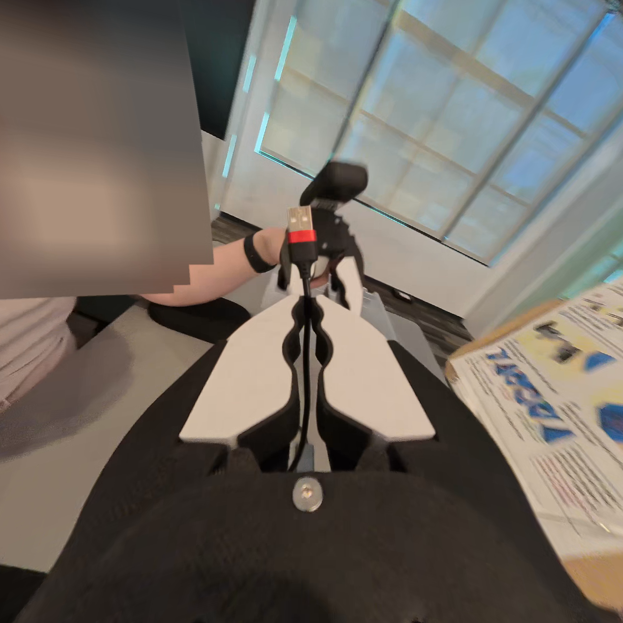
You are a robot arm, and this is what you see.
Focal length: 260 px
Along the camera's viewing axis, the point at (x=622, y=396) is 30.7 centimeters out.
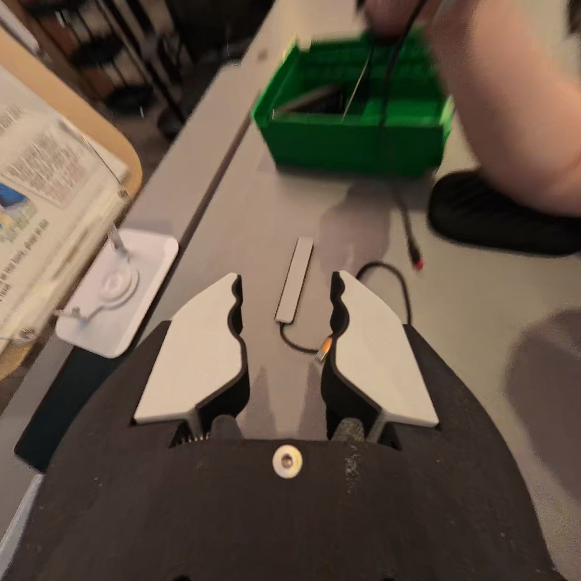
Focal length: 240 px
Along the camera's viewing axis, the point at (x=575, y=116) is 22.7 centimeters out.
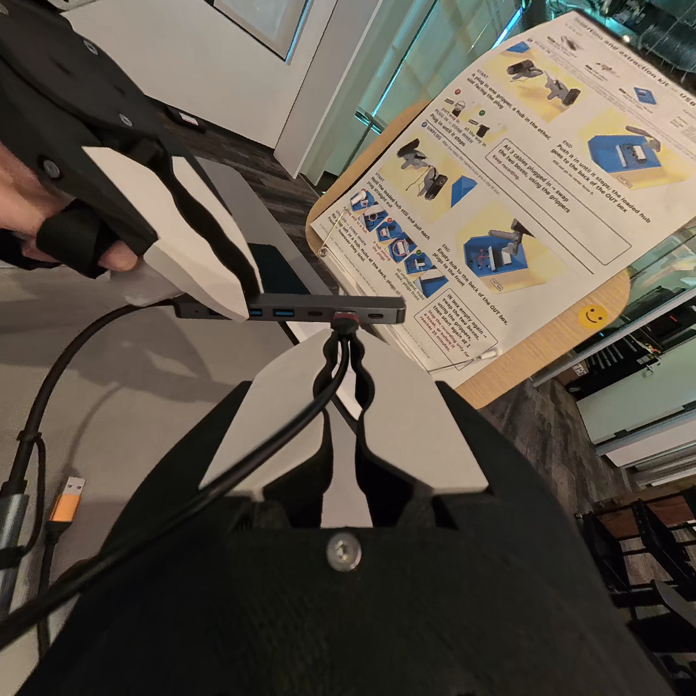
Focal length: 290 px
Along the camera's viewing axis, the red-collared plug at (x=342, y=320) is 15.0 centimeters out.
